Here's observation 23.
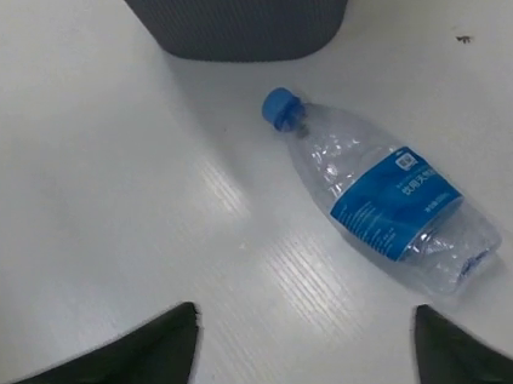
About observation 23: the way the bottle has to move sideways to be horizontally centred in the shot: left.
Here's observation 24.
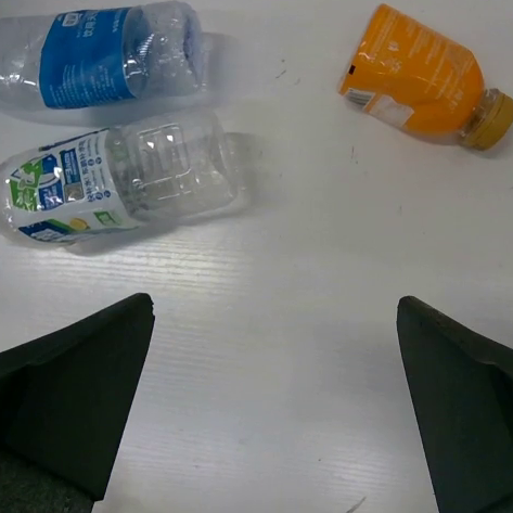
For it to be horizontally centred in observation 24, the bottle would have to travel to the left.
